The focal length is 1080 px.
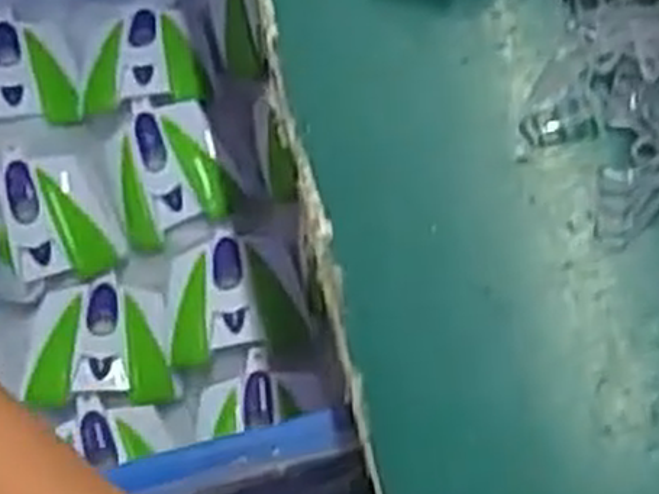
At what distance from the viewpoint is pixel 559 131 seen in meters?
0.364

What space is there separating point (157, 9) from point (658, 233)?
596 millimetres

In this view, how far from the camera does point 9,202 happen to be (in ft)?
2.580

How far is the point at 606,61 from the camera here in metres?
0.360

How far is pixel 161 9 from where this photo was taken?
0.864 m

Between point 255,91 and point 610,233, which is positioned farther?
point 255,91

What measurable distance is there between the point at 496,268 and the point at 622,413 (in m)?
0.063

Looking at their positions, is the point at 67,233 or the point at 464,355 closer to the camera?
the point at 464,355

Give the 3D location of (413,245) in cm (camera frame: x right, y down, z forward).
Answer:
(2.8, -0.1, 35.9)

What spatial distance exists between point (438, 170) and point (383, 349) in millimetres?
67

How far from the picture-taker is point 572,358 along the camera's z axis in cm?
33.6

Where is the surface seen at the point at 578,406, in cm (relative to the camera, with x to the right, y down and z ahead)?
(7.8, 5.0, 33.0)

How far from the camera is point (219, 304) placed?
2.442ft

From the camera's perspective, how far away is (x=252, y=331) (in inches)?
28.90

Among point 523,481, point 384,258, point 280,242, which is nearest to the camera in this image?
point 523,481

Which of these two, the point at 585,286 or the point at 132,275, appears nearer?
the point at 585,286

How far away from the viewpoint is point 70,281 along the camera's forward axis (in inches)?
30.95

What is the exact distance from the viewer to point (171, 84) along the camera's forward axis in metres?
0.829

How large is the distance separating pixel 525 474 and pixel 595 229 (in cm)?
8.5

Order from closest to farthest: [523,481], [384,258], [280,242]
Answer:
[523,481], [384,258], [280,242]

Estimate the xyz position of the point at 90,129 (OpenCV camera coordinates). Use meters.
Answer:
(-0.170, -0.084, 0.839)

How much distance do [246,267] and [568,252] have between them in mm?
429

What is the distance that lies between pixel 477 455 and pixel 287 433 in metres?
0.095
